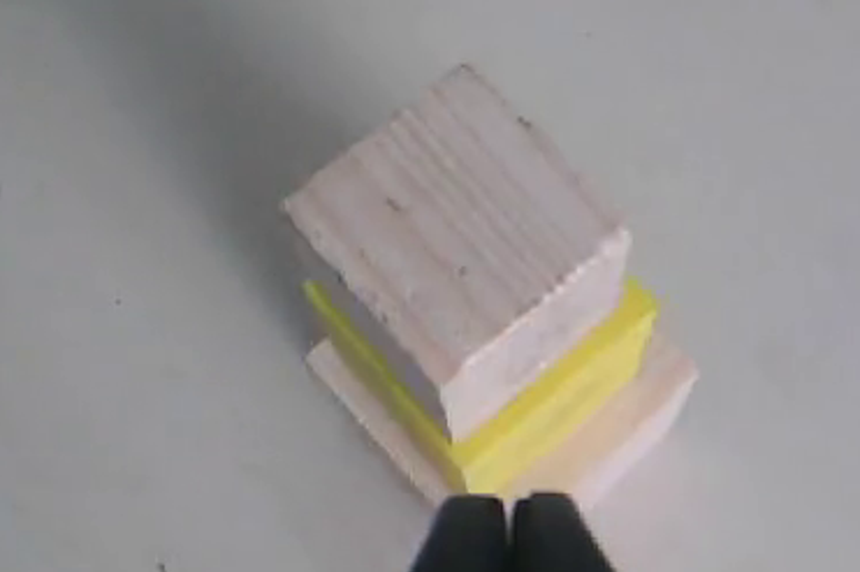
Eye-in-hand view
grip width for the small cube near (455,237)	5.0 cm
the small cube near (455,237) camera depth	21.0 cm
